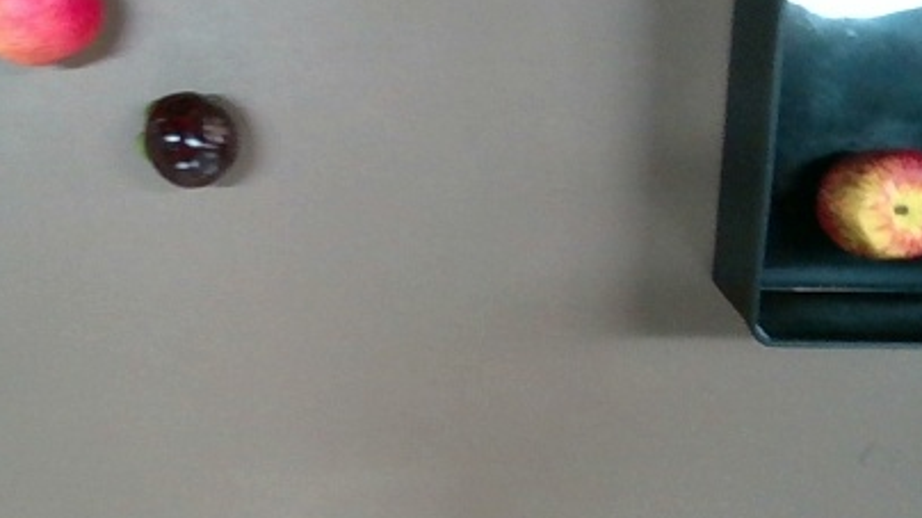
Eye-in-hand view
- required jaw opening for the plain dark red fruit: 5.7 cm
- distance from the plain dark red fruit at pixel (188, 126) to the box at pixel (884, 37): 45.3 cm
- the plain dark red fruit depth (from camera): 54.9 cm
